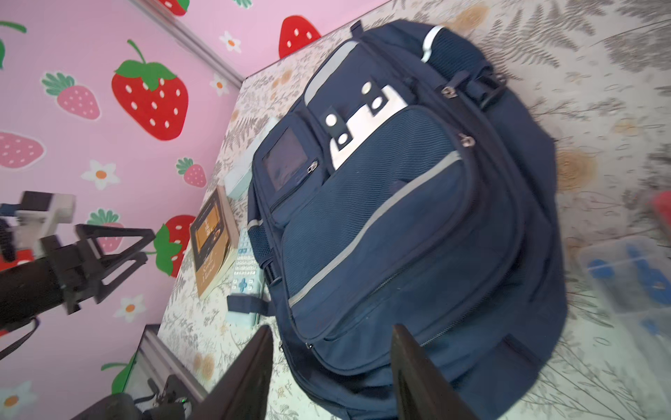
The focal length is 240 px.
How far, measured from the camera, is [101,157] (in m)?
0.546

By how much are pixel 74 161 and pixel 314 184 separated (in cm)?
57.2

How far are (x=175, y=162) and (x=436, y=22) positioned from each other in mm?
692

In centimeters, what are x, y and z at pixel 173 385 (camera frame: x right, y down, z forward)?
(-30.8, 33.0, 45.8)

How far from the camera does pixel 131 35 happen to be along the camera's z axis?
0.584 meters

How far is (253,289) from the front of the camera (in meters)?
0.400

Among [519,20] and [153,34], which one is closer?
[519,20]

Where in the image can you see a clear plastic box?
(628, 277)

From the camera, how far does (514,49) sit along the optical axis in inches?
10.93

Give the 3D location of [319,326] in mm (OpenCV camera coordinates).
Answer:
(-11, 110, 229)

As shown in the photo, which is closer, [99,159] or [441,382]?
[441,382]

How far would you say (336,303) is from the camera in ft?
0.724

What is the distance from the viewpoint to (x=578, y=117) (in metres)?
0.223

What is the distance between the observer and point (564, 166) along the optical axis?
218 mm

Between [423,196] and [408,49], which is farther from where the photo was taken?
[408,49]

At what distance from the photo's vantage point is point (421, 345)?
0.584 ft

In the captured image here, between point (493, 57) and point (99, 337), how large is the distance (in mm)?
918

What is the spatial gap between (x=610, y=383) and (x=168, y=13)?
97.2 centimetres
